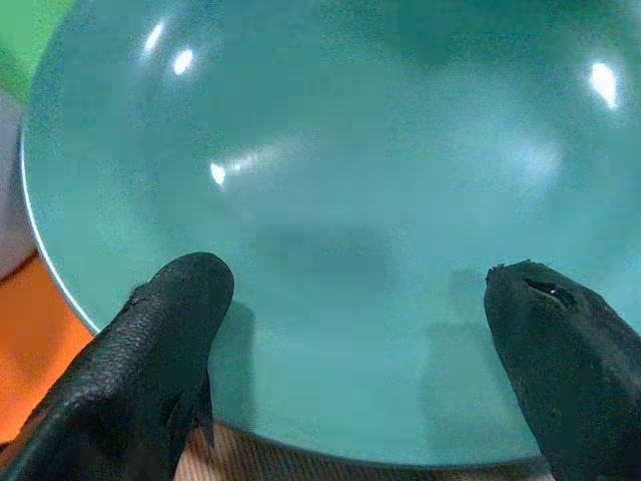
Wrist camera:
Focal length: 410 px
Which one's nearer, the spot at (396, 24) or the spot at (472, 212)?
the spot at (472, 212)
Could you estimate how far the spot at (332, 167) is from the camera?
133 millimeters
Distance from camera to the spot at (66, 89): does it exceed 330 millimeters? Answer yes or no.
no
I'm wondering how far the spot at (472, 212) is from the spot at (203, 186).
86 millimeters
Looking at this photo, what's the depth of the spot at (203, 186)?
135 millimeters
